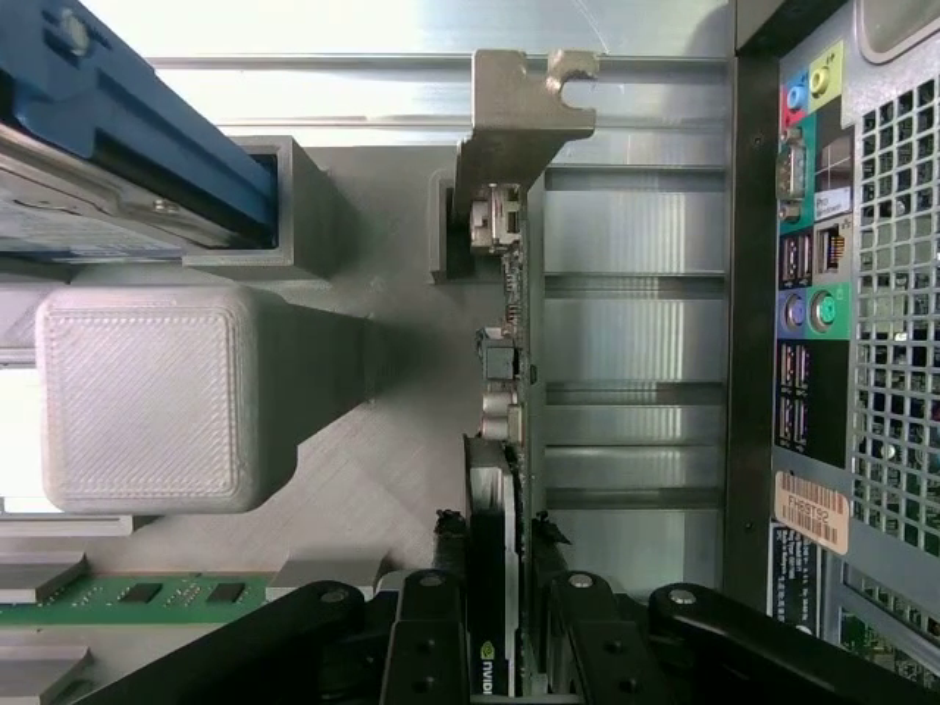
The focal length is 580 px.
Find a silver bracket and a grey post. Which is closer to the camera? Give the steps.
Silver bracket: at (516, 127), depth ~ 10.3 cm
Grey post: at (138, 397), depth ~ 6.9 cm
Depths: 6.9 < 10.3
Closer to the camera: grey post
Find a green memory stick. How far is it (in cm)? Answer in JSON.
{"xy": [147, 597], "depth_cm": 19.8}
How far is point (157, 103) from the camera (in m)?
0.107
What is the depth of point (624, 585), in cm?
22.0
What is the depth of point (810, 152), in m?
0.179
